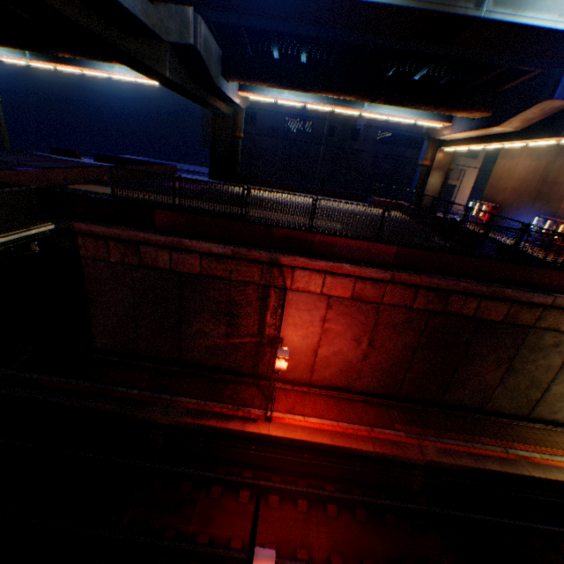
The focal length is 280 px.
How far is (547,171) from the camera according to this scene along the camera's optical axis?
20.9 metres

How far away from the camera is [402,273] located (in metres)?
10.4

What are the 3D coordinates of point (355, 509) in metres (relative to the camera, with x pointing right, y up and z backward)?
(2.53, -7.84, -9.71)

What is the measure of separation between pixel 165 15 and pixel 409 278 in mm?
13731

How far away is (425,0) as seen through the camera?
793 cm

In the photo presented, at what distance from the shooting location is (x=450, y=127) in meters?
23.0

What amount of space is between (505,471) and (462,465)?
64.3 inches

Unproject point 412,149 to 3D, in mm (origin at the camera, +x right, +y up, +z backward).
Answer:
(17866, 18107, -38500)

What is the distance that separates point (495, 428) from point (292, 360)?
31.0 feet

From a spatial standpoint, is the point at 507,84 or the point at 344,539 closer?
the point at 344,539

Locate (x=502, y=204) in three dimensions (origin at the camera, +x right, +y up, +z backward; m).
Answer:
(19.52, 6.82, -24.94)

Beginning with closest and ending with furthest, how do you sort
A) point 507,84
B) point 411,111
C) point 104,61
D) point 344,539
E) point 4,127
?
1. point 344,539
2. point 507,84
3. point 104,61
4. point 411,111
5. point 4,127

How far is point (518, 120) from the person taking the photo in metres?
16.3

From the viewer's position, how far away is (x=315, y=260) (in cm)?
1045

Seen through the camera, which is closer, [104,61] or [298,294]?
[298,294]

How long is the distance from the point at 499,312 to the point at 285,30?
54.9 feet

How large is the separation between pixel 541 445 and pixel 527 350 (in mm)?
4244

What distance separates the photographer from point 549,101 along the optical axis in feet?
46.7

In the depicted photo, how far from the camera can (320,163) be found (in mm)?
39531

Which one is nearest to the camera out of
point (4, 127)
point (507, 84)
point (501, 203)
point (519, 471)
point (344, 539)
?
point (344, 539)

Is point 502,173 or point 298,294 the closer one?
point 298,294

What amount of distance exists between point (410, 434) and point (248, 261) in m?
9.61

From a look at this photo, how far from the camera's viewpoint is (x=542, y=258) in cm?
1030
